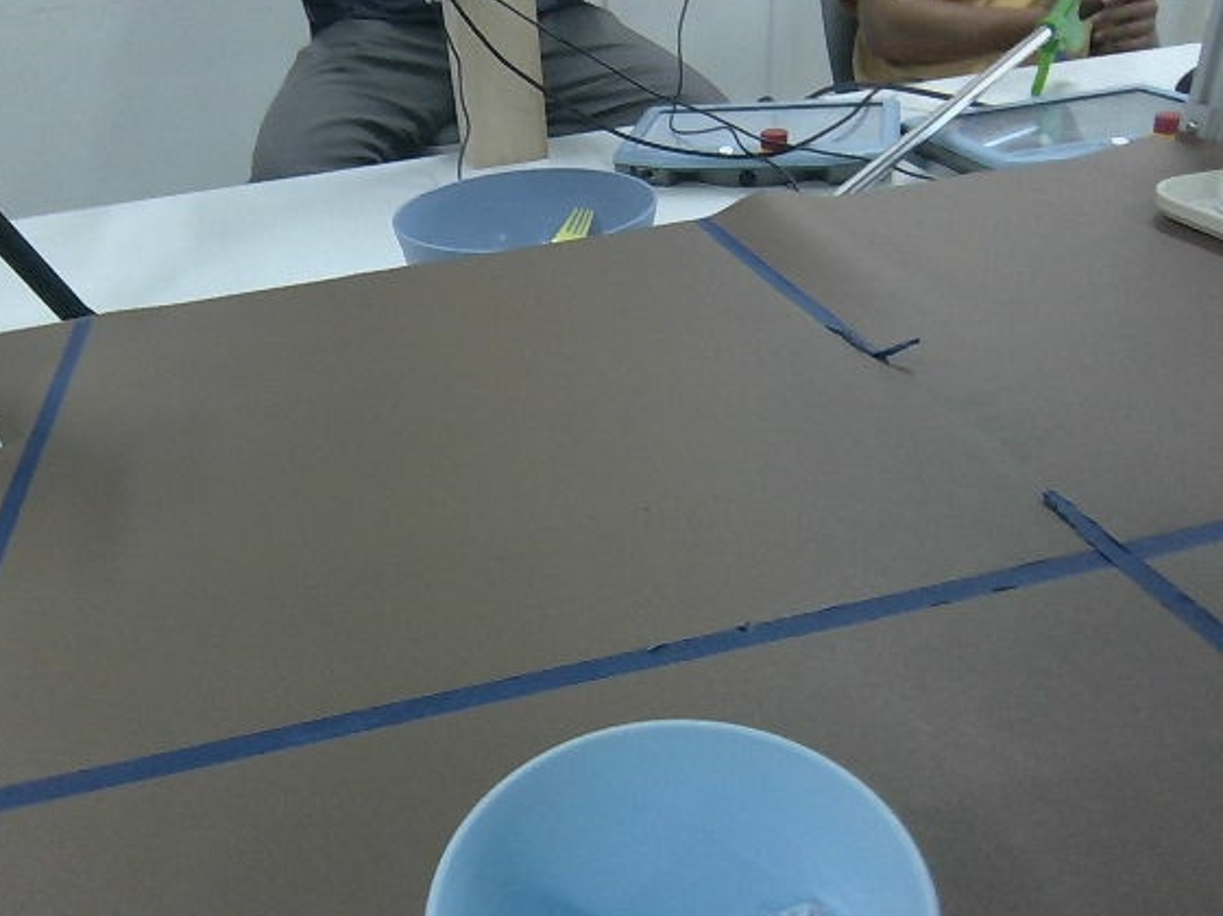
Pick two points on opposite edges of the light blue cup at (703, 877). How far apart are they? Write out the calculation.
Actual size ≈ 8.8 cm
Opposite edges: (434, 877), (929, 877)
Apparent size = 929 - 434 = 495 px
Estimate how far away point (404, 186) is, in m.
1.17
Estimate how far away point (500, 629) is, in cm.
34.3
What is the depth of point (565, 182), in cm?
82.4
